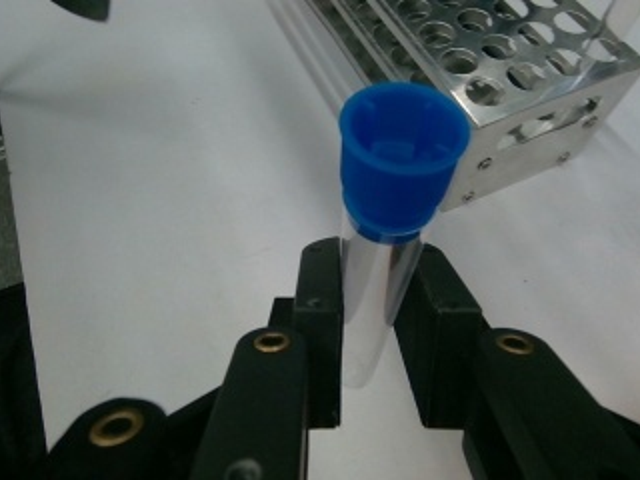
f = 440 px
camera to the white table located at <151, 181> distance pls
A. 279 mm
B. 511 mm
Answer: A.
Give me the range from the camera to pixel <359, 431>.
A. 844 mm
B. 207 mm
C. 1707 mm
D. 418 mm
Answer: B.
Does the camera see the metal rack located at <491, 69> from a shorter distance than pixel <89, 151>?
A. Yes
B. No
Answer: A.
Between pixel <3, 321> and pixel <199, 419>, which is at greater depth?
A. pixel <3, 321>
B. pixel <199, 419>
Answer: A.
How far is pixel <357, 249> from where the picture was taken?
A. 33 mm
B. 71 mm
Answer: B.
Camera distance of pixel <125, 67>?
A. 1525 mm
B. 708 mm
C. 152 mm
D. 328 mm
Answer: D.
